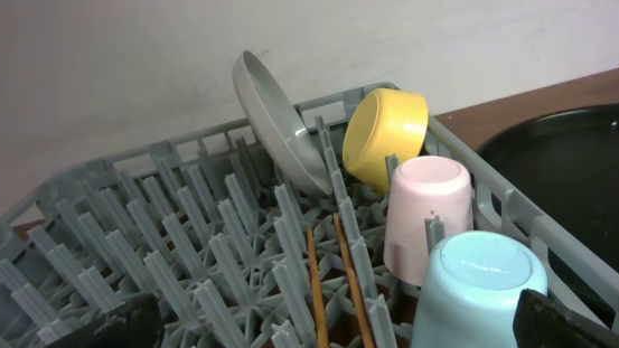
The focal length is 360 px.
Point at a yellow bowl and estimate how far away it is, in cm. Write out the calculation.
Pixel: (388, 121)
Opposite edges: (363, 180), (407, 92)
Span in the image = sqrt((407 - 363)^2 + (180 - 92)^2) = 98 px
True span ≈ 10.3 cm
Depth = focal length * true span / span in the image = 360 * 10.3 / 98 = 37.8 cm
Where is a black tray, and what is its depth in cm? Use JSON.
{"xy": [600, 161], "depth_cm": 40.4}
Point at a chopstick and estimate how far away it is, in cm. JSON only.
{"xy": [324, 344], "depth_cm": 26.0}
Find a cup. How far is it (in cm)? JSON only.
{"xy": [431, 193], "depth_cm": 25.3}
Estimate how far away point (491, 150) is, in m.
0.453
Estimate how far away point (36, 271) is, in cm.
38.7
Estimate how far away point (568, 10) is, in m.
0.574
